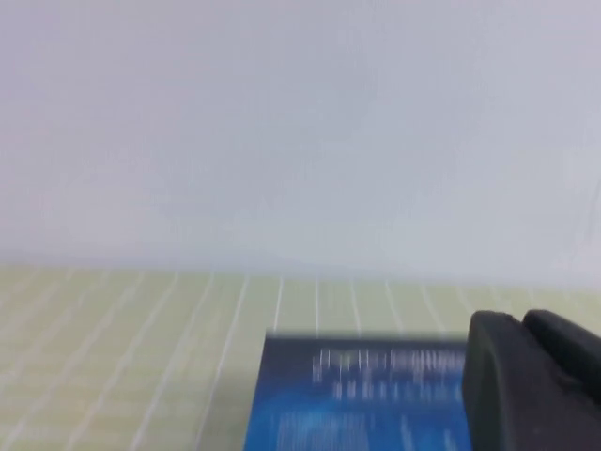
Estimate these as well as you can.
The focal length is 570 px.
The surface at <312, 360> lies at roughly 18.0 in from the camera.
Comparing how far the surface at <291, 431> and the surface at <245, 221> are from the camera, the nearer is the surface at <291, 431>.
The distance between the lens and the surface at <371, 110> is 27.5 in.
